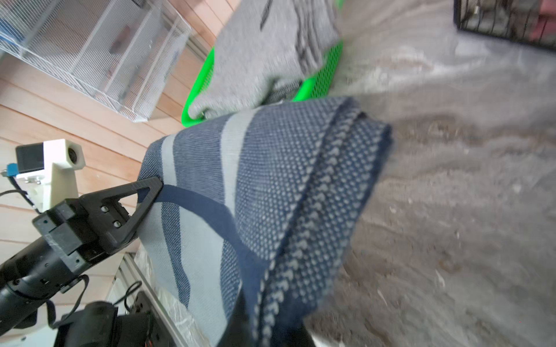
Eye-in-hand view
**Question:** Compare point 67,181 with point 49,59: which one is closer to the camera?
**Answer:** point 67,181

**Question:** Depth ordering question: point 386,265 in front of point 210,247 relative to the camera? (yes/no)
**Answer:** No

**Question:** What's the range from the camera to point 58,195 (inches)? Round it. Just the number.
**Answer:** 8

**Question:** what is distance of point 372,329 to the camera
I need it in inches. Round it. Just the number.
**Answer:** 8

**Question:** Need depth of point 382,287 from the camera. I need it in inches. Round it. Just the number.
**Answer:** 8

